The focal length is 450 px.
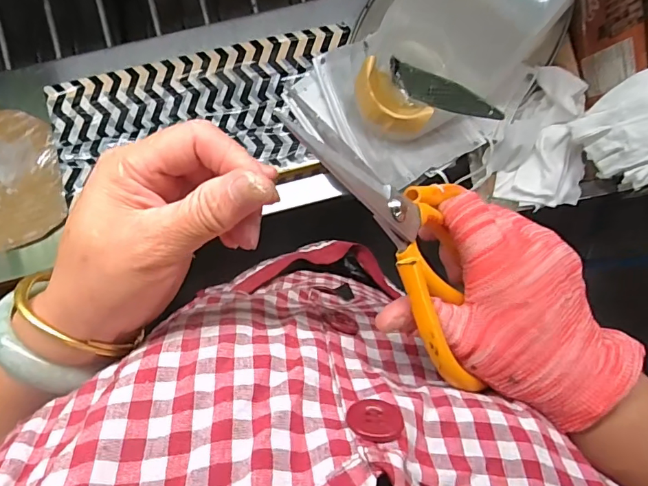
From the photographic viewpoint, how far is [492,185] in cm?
53.2

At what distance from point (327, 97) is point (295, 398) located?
379 millimetres

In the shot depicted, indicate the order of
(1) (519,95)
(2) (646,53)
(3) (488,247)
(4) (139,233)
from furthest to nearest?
(1) (519,95) > (2) (646,53) > (3) (488,247) > (4) (139,233)

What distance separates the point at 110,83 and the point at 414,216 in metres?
0.422

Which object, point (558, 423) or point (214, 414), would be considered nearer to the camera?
point (214, 414)

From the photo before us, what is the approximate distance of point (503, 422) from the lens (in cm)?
21.5

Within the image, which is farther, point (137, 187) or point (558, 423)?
point (558, 423)

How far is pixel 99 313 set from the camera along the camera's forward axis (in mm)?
188

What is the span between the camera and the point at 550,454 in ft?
0.685

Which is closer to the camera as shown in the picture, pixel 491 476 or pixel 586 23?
pixel 491 476

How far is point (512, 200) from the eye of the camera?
525 millimetres

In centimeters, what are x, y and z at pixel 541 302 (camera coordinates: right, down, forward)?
(10.5, 2.9, 22.3)

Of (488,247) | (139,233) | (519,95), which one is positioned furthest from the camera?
(519,95)

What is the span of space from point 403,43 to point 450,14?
0.065 m

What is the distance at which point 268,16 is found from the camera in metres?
0.546

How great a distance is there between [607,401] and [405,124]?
11.88 inches

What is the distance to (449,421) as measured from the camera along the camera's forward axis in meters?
0.210

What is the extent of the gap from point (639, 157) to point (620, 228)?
0.787m

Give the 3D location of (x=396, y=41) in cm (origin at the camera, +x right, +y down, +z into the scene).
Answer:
(7.5, -20.8, 46.8)

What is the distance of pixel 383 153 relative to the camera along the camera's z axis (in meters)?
0.491

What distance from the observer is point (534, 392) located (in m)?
0.230

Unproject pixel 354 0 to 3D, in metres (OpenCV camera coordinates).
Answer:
(0.037, -0.295, 0.548)

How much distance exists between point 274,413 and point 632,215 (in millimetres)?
1179
